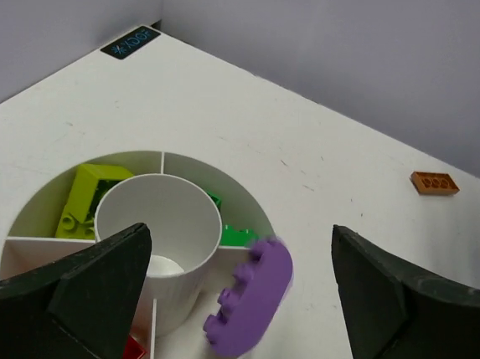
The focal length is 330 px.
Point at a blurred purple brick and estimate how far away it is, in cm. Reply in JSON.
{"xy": [249, 297], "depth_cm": 17.3}
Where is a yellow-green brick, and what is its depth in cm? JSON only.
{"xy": [85, 197], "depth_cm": 19.9}
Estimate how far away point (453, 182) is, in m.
0.457
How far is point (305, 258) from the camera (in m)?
0.322
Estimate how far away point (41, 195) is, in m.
0.186
